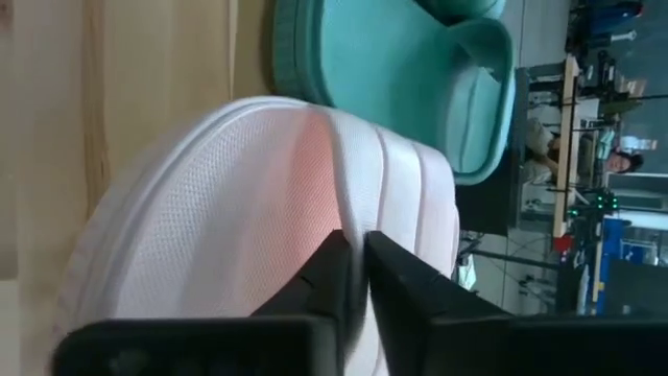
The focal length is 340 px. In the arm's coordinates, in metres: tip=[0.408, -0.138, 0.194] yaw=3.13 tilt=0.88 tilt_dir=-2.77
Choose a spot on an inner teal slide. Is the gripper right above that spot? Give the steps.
Inner teal slide: pixel (372, 61)
Going straight down, the gripper lands at: (313, 233)
Offset right in the picture ~ 0.058 m
Offset up in the picture ~ 0.078 m
Picture right, in the arm's axes = (cos(yaw), sin(yaw)) = (cos(3.13), sin(3.13)) = (-1.000, 0.012)
Picture up, in the arm's axes = (-sin(yaw), cos(yaw)) = (-0.012, -1.000)
Move = offset right * picture right + offset up * picture up = 0.058 * (-1.000, 0.012) + 0.078 * (-0.012, -1.000) = (-0.059, -0.077) m
New position = tip + move = (0.408, -0.138) + (-0.059, -0.077) = (0.349, -0.215) m
Length of the move = sqrt((-0.059)**2 + (-0.077)**2) = 0.097 m
Lined up (within 0.02 m)? 0.097 >= 0.02, so no
